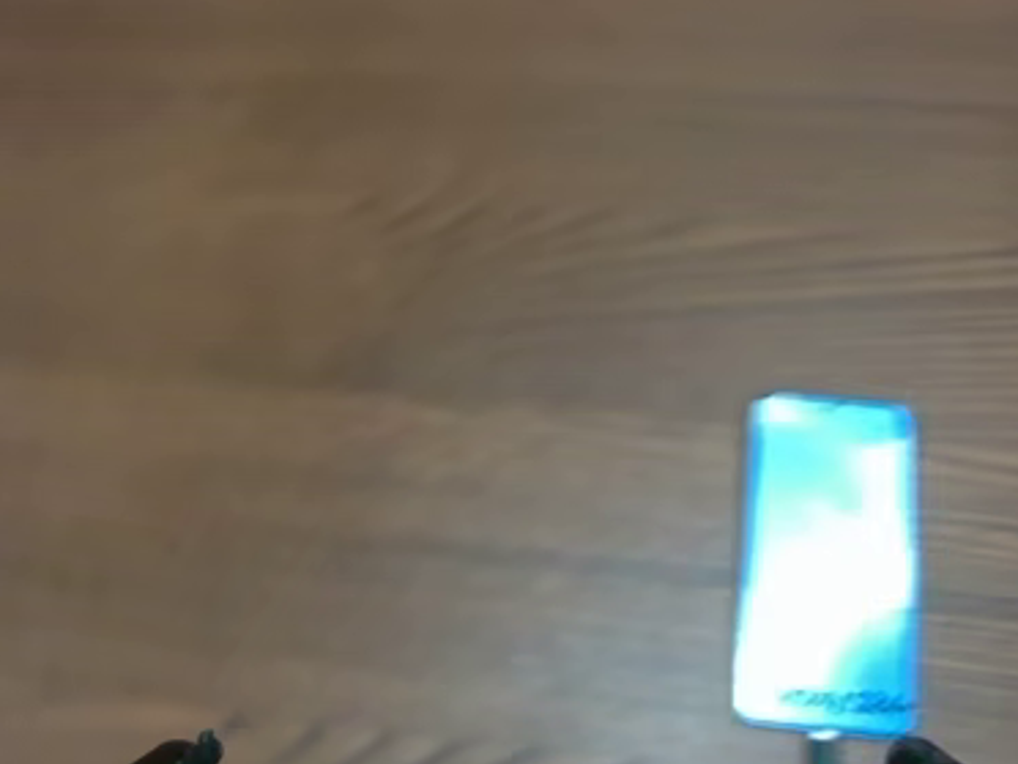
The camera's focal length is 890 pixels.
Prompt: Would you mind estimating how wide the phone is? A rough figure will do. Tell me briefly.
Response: Approximately 8 cm.

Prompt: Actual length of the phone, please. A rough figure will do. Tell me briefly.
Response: Approximately 16 cm.

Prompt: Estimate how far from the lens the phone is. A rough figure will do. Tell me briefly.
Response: The camera is 40 cm from the phone.

